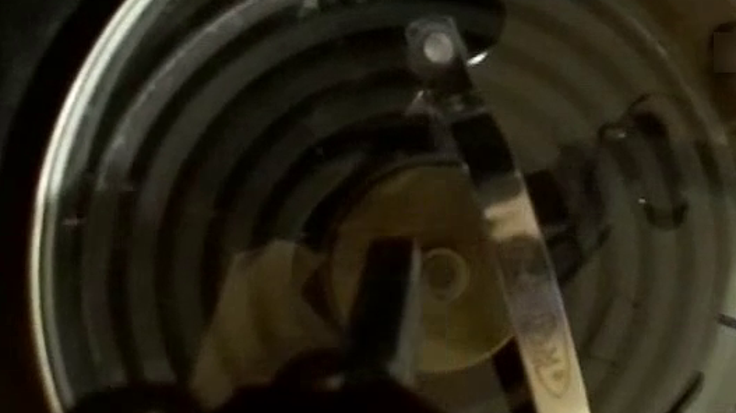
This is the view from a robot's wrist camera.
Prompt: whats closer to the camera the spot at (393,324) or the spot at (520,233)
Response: the spot at (393,324)

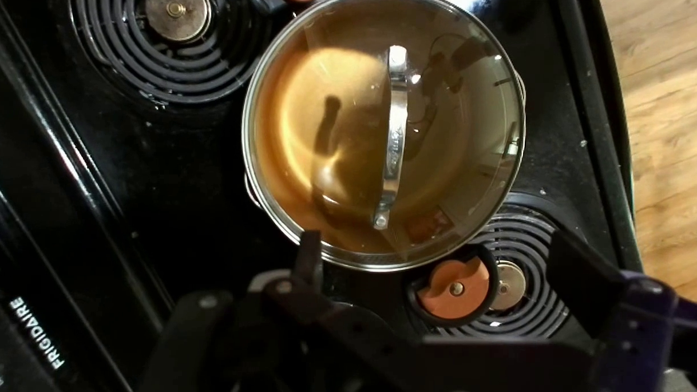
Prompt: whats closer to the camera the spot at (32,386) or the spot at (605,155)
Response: the spot at (32,386)

